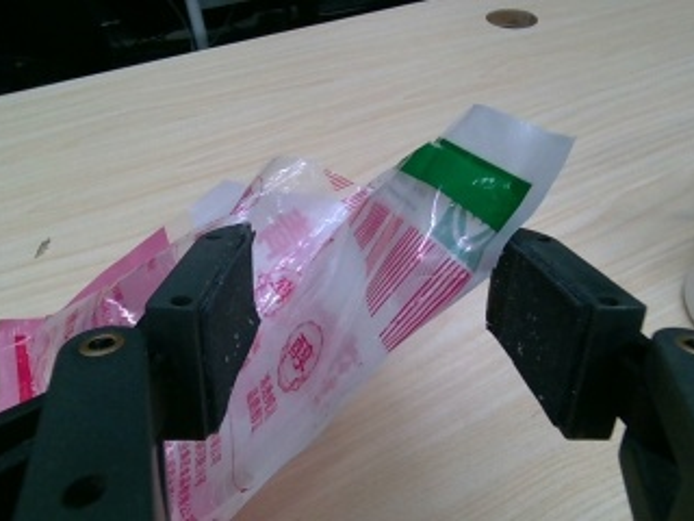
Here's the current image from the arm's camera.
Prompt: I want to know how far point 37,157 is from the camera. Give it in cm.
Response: 33.4 cm.

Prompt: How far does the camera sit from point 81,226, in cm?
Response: 28.2 cm.

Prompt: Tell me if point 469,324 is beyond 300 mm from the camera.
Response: No.

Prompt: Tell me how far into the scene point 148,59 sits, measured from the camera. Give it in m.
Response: 1.704 m.

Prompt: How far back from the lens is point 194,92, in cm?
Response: 38.8 cm.

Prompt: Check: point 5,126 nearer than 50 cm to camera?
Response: Yes.

